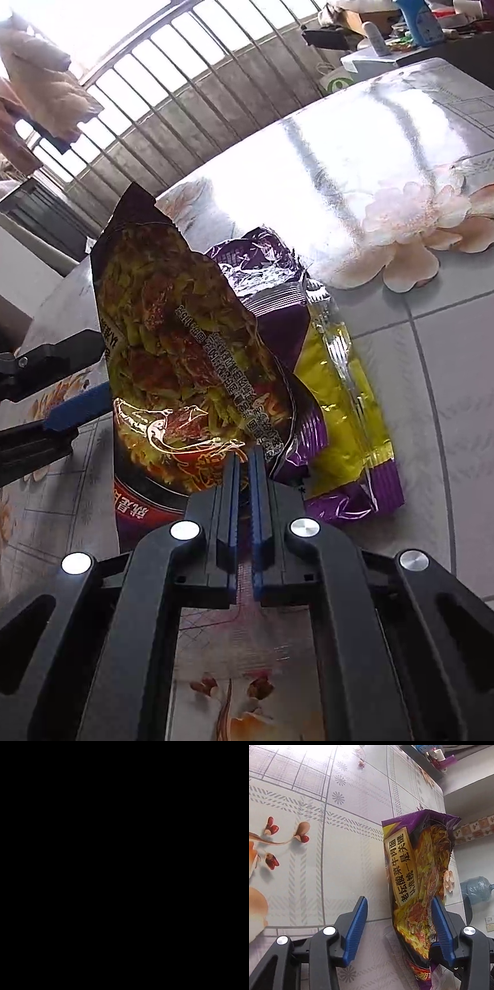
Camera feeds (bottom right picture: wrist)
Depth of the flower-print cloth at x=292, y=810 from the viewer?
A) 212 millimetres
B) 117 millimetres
B)

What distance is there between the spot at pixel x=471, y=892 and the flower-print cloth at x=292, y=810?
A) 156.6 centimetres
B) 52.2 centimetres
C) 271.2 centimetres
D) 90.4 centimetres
A)

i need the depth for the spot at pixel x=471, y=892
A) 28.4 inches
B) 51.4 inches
B)

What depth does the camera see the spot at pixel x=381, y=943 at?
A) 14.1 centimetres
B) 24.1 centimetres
A)

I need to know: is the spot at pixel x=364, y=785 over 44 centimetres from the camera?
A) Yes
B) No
B)

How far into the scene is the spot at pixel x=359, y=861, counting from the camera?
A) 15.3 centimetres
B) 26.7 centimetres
A)

